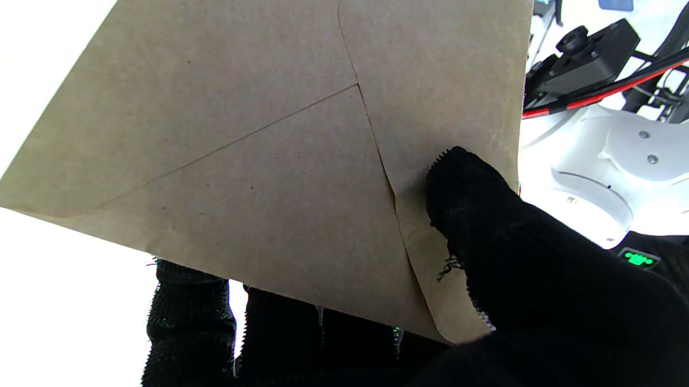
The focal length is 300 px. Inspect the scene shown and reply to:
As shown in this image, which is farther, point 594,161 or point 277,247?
point 594,161

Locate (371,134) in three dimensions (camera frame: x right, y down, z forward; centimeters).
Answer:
(0.9, -1.9, 9.9)

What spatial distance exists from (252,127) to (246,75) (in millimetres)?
15

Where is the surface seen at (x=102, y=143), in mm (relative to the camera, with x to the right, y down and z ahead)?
(-59, -12, 72)

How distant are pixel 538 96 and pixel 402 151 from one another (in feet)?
0.586

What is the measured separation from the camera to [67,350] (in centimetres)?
35.2

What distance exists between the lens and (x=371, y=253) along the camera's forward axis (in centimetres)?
9.3

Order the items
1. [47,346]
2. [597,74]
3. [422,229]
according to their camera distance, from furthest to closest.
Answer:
[47,346] → [597,74] → [422,229]

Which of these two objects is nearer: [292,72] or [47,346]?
[292,72]

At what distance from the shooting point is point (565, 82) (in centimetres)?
19.3

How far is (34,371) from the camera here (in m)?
0.334

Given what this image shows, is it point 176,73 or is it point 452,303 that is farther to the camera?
point 452,303

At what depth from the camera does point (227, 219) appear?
0.081 meters

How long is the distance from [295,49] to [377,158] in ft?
0.137

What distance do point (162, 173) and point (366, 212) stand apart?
0.058 meters

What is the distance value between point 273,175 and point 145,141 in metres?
0.033

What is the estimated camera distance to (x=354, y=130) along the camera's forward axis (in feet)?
0.320

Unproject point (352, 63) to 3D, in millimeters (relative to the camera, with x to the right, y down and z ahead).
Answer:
(3, -42, 98)

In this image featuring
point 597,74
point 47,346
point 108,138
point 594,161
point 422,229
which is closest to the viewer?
point 108,138

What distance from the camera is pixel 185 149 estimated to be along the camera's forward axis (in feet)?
0.259

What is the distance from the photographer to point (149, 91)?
0.075 meters

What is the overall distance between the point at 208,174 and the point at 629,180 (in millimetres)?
276

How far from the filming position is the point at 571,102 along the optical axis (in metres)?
0.200
